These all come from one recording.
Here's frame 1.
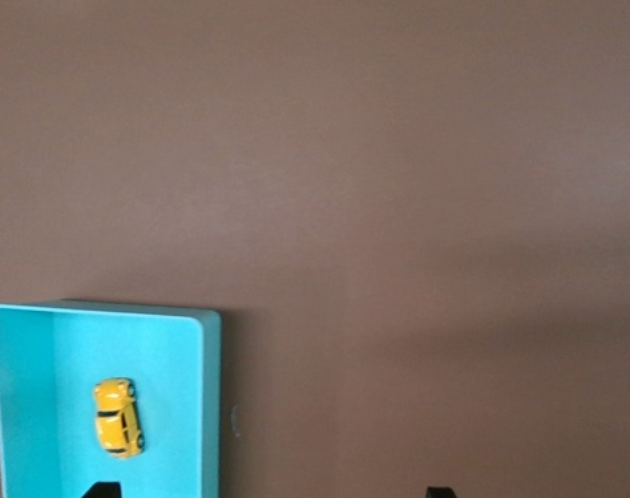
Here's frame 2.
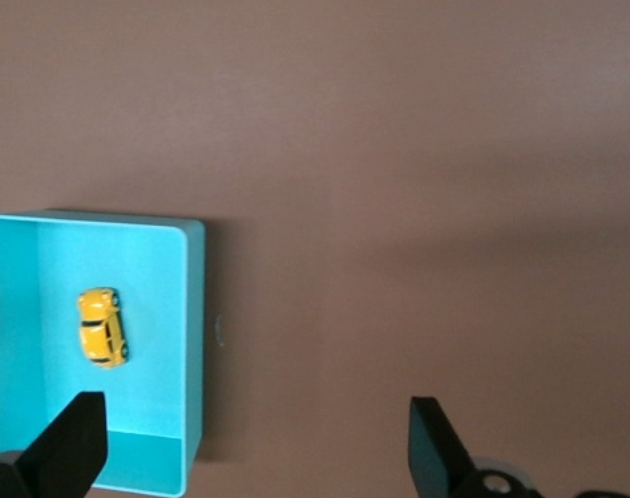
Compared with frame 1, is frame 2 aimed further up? no
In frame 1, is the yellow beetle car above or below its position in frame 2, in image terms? below
